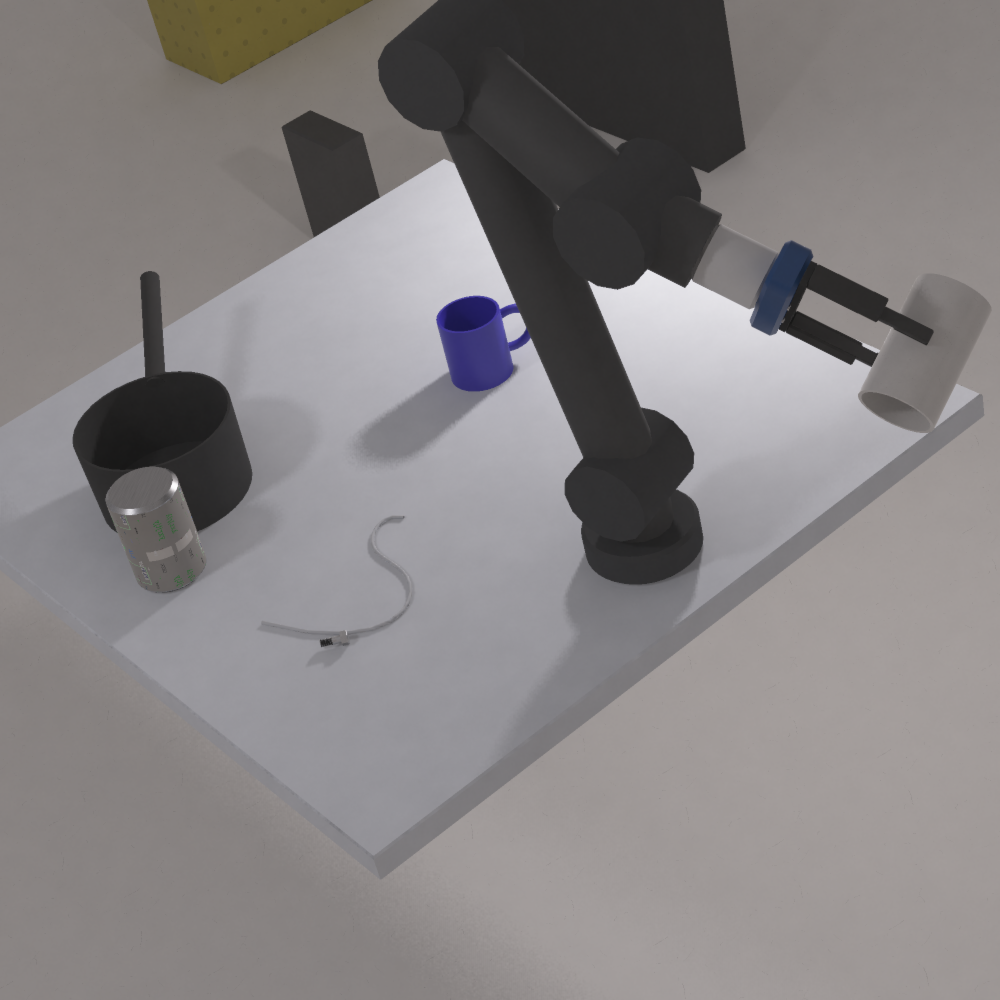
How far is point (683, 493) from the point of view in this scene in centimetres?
215.9

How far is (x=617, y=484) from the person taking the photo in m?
2.049

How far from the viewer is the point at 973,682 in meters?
3.113

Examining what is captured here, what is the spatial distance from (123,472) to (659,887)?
3.416ft

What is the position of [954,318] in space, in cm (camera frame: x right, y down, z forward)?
(36.0, -14.4, 177.3)

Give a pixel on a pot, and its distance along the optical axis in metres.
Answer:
(166, 429), 2.435 metres

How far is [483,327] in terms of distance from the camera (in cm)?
237.2

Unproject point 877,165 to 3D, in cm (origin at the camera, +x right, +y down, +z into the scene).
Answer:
(70.9, -62.8, 420.5)

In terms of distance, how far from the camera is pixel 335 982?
9.585ft

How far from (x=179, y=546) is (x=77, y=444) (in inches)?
7.61

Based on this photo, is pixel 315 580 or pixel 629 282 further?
pixel 315 580

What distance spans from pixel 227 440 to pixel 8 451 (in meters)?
0.336

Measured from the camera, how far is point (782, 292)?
176.9cm

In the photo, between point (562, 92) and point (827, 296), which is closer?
point (827, 296)

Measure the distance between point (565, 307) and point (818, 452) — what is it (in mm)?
374

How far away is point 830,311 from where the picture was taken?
386.9cm

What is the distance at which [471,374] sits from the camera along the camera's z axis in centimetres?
240.5

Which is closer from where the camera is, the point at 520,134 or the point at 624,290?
the point at 520,134
